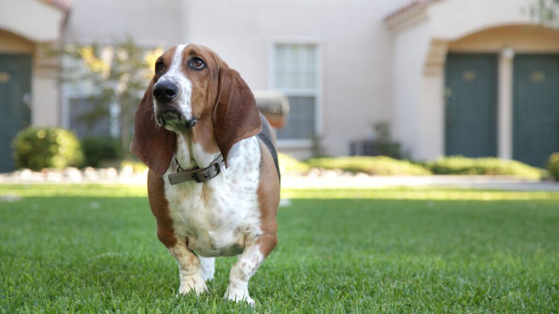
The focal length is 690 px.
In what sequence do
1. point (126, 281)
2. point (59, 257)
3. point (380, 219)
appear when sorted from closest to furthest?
point (126, 281) → point (59, 257) → point (380, 219)

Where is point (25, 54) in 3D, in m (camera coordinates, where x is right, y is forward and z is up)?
(-5.82, 15.80, 2.36)

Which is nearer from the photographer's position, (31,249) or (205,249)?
(205,249)

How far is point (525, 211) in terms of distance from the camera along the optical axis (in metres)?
8.16

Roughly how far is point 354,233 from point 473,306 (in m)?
3.09

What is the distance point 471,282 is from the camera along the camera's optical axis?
3.94 m

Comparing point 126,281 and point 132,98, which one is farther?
point 132,98

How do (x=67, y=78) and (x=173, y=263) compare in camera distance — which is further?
(x=67, y=78)

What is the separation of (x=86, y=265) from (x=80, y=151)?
35.2 ft

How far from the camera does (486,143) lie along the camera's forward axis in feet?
54.5

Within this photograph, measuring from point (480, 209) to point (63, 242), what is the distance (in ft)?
17.0

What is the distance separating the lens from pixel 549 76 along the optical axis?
1659cm

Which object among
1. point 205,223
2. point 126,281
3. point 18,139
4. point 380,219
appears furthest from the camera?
point 18,139

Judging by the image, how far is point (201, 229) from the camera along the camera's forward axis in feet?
10.6

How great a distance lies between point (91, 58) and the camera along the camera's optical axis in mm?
14562

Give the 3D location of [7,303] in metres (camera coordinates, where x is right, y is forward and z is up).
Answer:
(-1.27, 3.21, -0.69)

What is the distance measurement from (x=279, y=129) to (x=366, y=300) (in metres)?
13.4

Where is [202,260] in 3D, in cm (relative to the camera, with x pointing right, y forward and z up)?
(-45, 400, -60)

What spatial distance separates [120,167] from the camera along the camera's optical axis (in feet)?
47.0

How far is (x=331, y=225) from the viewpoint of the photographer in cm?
691

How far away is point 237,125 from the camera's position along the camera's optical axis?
310 cm

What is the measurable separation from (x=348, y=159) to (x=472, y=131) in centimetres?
363

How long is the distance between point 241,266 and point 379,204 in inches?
238
